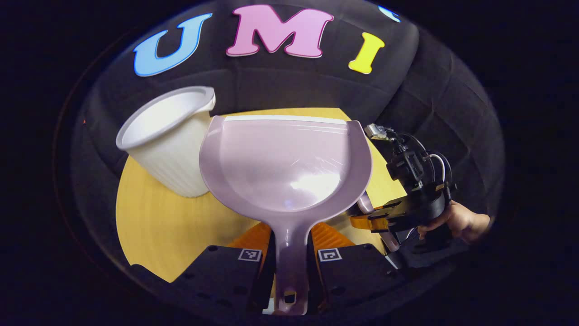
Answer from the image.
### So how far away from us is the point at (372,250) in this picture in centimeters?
6.4 cm

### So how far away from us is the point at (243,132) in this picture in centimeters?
15.7 cm

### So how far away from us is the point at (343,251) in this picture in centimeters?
6.9 cm

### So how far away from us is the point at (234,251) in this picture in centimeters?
7.0 cm

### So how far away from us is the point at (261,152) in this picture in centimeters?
15.5 cm

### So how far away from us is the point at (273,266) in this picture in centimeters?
8.0 cm

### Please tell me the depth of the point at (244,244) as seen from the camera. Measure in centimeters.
8.7 cm

